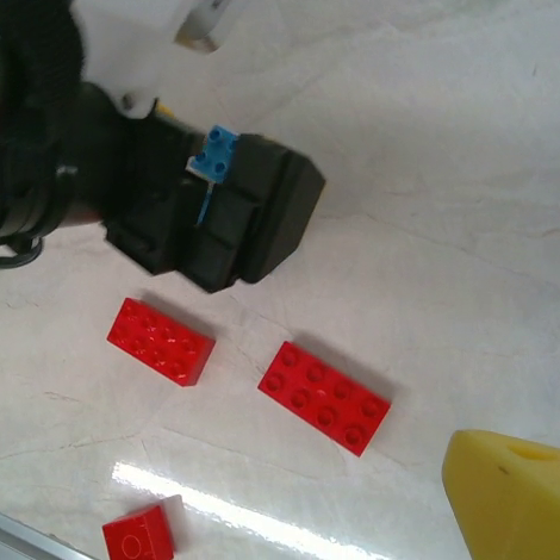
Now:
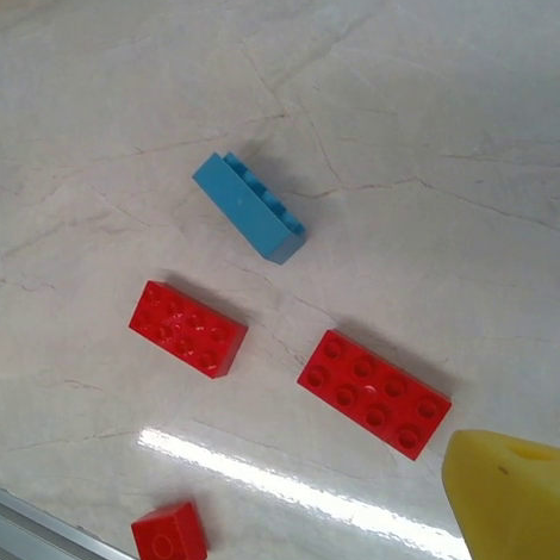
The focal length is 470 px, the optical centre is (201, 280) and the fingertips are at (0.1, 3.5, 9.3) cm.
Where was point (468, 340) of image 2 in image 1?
[406, 350]
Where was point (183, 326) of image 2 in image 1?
[157, 338]
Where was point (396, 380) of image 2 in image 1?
[343, 385]
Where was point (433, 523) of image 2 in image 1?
[377, 519]
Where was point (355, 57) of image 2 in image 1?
[312, 108]
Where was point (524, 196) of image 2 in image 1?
[450, 227]
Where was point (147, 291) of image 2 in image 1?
[124, 307]
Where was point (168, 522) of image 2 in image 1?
[137, 523]
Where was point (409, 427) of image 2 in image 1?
[354, 425]
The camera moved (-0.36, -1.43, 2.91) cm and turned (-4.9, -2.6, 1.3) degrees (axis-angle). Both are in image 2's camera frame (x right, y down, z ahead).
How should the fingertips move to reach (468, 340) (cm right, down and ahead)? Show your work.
Same point in image 1: (406, 350)
Lens distortion: small
With the camera's turn undone = (406, 350) rotated by (4.9, 2.6, -1.3) degrees = (431, 305)
Shift in x = 431 − 468 = -37 px
Pixels from centre = 431 − 201 = 230 px
Depth = (focal length × move right − pixels from centre × move ahead) ÷ shift = (470 × (-0.36) − 230 × 2.91) ÷ (-37) = (-169.2 − 669.3) ÷ (-37) = -838.5 ÷ (-37) = 22.7 cm
Right of the camera ≈ 13.1 cm
Down from the camera ≈ 2.9 cm
From the fingertips = (right, down, depth) − fingertips = (13.1, 2.9, 22.7) − (0.1, 3.5, 9.3) = (13.0, -0.6, 13.4) cm
If I closed now, would that point be between the fingertips? no
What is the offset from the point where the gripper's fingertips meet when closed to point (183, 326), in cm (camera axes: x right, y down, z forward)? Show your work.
Same point in image 1: (157, 338)
Lens distortion: small
With the camera's turn undone = (157, 338) rotated by (4.9, 2.6, -1.3) degrees = (180, 298)
Shift in y = 298 − 326 = -28 px
Pixels from centre = 298 − 280 = 18 px
Depth = (focal length × move down − pixels from centre × move ahead) ÷ shift = (470 × (-1.43) − 18 × 2.91) ÷ (-28) = (-672.1 − 52.38) ÷ (-28) = -724.48 ÷ (-28) = 25.9 cm
Right of the camera = (x − centre x) × depth ÷ focal length = (183 − 201) × 25.9 ÷ 470 = -1.0 cm
Down from the camera = (y − centre y) × depth ÷ focal length = (326 − 280) × 25.9 ÷ 470 = 2.5 cm
From the fingertips = (right, down, depth) − fingertips = (-1.0, 2.5, 25.9) − (0.1, 3.5, 9.3) = (-1.1, -1.0, 16.6) cm
If I closed now, would that point be between the fingertips? no
